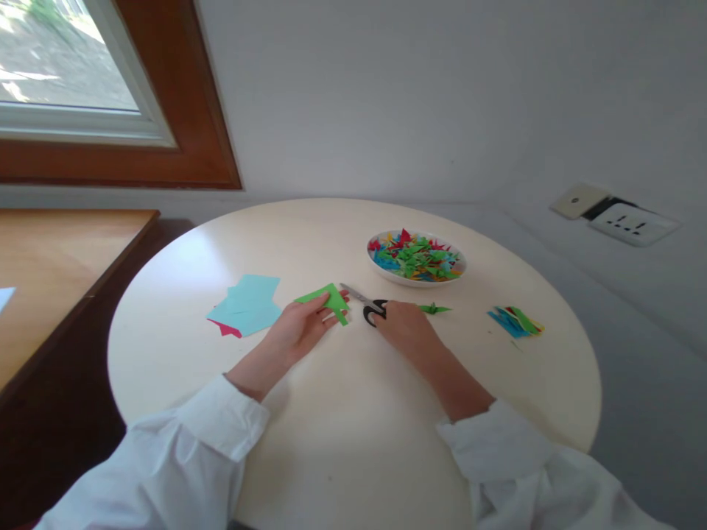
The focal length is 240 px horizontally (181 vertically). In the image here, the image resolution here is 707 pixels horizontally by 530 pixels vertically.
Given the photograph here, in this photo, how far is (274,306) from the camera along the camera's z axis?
373 mm

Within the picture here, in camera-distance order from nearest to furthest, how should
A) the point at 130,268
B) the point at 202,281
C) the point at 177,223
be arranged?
the point at 202,281, the point at 130,268, the point at 177,223

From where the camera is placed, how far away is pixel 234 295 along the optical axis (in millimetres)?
380

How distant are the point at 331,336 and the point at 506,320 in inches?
11.74

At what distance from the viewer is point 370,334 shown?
1.176ft

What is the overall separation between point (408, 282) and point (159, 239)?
71.5 centimetres

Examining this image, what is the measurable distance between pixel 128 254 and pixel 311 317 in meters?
0.48

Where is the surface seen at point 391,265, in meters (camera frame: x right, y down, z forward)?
(0.072, 0.001, 0.463)

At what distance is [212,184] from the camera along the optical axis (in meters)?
0.62

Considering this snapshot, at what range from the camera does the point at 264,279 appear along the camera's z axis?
0.42m

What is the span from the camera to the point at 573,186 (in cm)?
67.5

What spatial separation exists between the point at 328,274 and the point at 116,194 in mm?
710

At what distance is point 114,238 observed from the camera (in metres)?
0.47

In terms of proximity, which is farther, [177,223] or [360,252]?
[177,223]

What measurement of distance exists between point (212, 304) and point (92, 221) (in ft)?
1.58

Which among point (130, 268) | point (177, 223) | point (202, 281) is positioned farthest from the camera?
point (177, 223)

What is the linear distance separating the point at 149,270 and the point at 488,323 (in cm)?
60.5

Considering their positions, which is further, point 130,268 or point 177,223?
point 177,223

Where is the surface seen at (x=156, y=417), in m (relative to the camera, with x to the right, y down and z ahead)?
(-0.175, 0.181, 0.190)

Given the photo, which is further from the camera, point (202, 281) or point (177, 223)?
point (177, 223)

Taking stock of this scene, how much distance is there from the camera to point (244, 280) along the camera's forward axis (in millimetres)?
409

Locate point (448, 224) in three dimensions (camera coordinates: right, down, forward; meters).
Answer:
(0.251, -0.145, 0.664)

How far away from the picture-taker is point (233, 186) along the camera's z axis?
2.074ft
